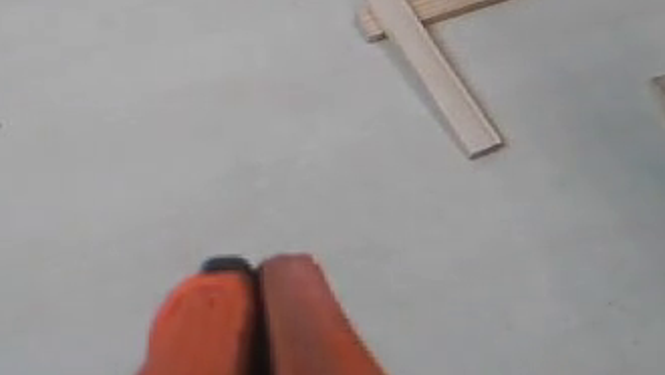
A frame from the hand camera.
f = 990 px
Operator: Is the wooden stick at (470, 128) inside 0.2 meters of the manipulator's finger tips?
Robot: No.
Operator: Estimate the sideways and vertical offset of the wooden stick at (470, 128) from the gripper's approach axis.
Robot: Right by 0.107 meters, then down by 0.130 meters.
